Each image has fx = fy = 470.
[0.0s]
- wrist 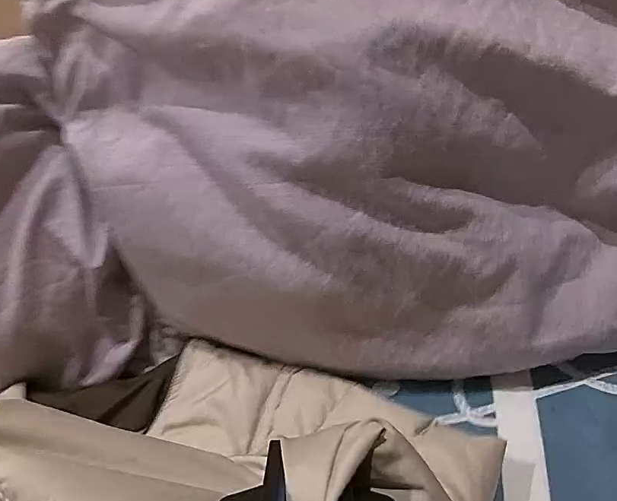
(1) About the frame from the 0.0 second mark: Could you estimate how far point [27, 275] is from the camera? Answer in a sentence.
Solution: The camera sees point [27, 275] at a depth of 12.8 inches.
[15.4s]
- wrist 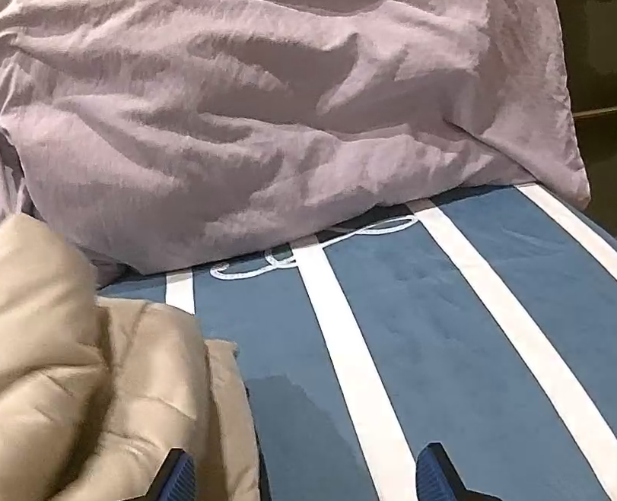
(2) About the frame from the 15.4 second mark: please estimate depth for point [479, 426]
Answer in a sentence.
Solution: In camera coordinates, point [479, 426] has a depth of 10.4 inches.
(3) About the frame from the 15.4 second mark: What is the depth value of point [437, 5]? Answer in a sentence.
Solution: From where the picture was taken, point [437, 5] is about 15.8 inches away.
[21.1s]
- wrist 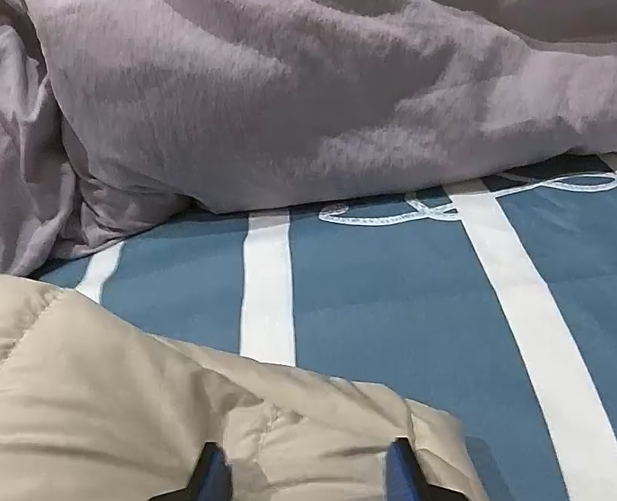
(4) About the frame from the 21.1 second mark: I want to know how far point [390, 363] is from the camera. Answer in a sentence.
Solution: Looking through the camera, point [390, 363] is about 8.0 inches away.
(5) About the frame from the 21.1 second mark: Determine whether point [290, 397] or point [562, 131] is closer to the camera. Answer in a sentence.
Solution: Of point [290, 397] and point [562, 131], the lower depth value goes to point [290, 397].
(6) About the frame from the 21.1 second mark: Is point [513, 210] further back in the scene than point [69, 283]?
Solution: No.
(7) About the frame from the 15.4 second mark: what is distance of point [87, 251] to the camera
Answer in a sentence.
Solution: The z-distance from the camera to point [87, 251] is 17.4 inches.
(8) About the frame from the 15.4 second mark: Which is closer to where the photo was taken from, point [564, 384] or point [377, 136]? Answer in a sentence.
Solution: Measured from the camera, the closer of point [564, 384] and point [377, 136] is point [564, 384].
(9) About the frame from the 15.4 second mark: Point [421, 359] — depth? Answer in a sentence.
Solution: The depth of point [421, 359] is 12.6 inches.
